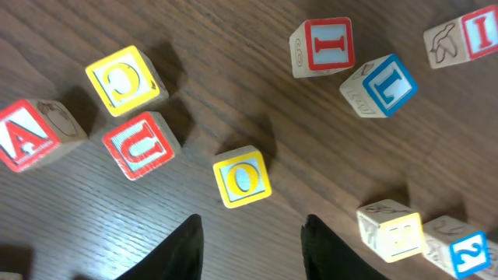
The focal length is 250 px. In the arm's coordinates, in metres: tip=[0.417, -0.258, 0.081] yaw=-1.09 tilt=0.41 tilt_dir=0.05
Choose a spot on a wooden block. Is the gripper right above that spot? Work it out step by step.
Wooden block: at (123, 76)
Spot straight below the gripper: (232, 189)
Gap right in the image ≈ -0.060 m
Gap up in the image ≈ 0.065 m
Image right, in the arm's axes = (cos(yaw), sin(yaw)) = (cos(-1.09), sin(-1.09)) = (0.462, -0.887)
Image up, in the arm's axes = (-sin(yaw), cos(yaw)) = (0.887, 0.462)
Move = gap right * image right + gap up * image up = -0.060 * (0.462, -0.887) + 0.065 * (0.887, 0.462) = (0.030, 0.083) m
New position = tip + move = (0.417, -0.258) + (0.030, 0.083) = (0.447, -0.175) m
Distance to move = sqrt(0.030^2 + 0.083^2) = 0.088 m
Lined up (within 0.02 m)? 0.088 >= 0.02, so no
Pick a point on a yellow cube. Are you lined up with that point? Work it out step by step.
Yellow cube: at (241, 174)
Spot straight below the gripper: (232, 189)
Gap right in the image ≈ 0.005 m
Gap up in the image ≈ 0.009 m
Image right, in the arm's axes = (cos(yaw), sin(yaw)) = (cos(-1.09), sin(-1.09)) = (0.462, -0.887)
Image up, in the arm's axes = (-sin(yaw), cos(yaw)) = (0.887, 0.462)
Move = gap right * image right + gap up * image up = 0.005 * (0.462, -0.887) + 0.009 * (0.887, 0.462) = (0.010, 0.000) m
New position = tip + move = (0.417, -0.258) + (0.010, 0.000) = (0.427, -0.258) m
Distance to move = sqrt(0.010^2 + 0.000^2) = 0.010 m
Lined up (within 0.02 m)? 0.010 < 0.02, so yes
